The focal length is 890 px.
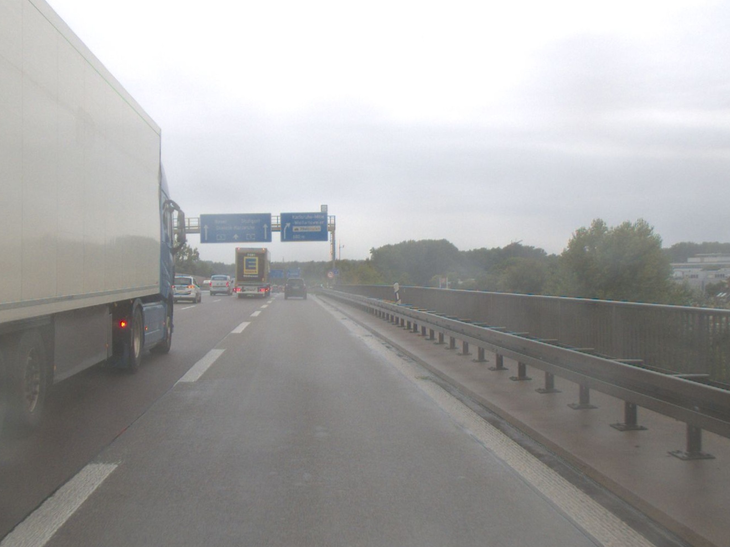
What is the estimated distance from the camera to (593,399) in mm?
9673

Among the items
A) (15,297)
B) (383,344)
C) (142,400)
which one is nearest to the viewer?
(15,297)

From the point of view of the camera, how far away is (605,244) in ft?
216

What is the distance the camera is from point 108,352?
40.7ft

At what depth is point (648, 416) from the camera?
27.7ft

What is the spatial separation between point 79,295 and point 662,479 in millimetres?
6306

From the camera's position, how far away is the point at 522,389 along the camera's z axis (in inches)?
423

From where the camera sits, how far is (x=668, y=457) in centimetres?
685

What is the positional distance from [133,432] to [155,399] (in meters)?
2.32

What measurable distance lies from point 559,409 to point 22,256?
5.43m

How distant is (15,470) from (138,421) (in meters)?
2.30

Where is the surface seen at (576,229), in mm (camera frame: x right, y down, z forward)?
(15845, -3167, 68192)

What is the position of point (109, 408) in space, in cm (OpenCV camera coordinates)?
(-279, 141, 964)

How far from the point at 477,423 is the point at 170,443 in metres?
3.10

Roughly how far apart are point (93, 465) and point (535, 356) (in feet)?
18.6

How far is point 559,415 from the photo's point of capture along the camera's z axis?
8.79m

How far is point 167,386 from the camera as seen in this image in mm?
11577

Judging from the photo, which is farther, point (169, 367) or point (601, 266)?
point (601, 266)

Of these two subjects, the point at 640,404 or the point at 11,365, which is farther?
the point at 640,404

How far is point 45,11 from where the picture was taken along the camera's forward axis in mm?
8221

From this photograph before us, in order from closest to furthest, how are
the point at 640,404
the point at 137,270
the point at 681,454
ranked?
1. the point at 681,454
2. the point at 640,404
3. the point at 137,270

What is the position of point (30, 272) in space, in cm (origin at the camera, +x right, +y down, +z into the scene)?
(-296, -1, 776)

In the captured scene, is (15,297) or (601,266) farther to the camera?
(601,266)
